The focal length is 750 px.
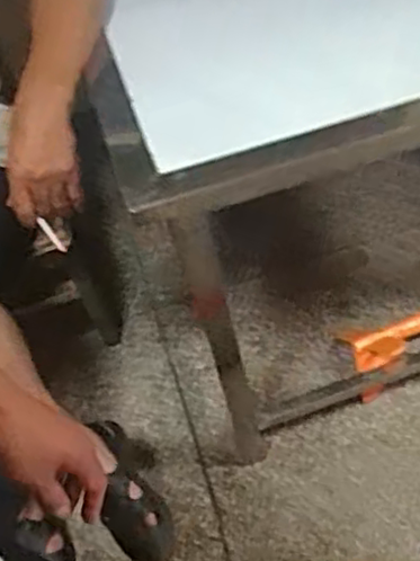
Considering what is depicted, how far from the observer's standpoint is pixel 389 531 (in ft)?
3.825

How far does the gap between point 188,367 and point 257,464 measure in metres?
0.244

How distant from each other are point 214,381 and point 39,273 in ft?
1.187

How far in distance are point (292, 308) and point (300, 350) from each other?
9.1 cm

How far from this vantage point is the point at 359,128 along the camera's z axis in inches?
29.09

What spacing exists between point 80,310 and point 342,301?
1.607 ft

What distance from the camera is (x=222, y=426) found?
131.9cm

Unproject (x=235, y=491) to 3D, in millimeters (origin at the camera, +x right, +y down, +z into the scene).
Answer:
(45, 359, 1254)

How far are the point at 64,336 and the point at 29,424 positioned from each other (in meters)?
0.842

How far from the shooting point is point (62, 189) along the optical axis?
84.4cm

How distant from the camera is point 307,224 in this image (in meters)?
1.587

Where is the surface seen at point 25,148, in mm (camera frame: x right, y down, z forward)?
(-190, -137, 825)

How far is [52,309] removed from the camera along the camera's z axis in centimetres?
131.9

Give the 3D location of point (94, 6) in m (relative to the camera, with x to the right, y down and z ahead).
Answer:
(-0.132, -0.319, 0.915)

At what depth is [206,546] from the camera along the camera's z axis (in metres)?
1.209

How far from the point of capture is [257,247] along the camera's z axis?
5.319ft

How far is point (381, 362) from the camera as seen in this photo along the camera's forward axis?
129.9 cm
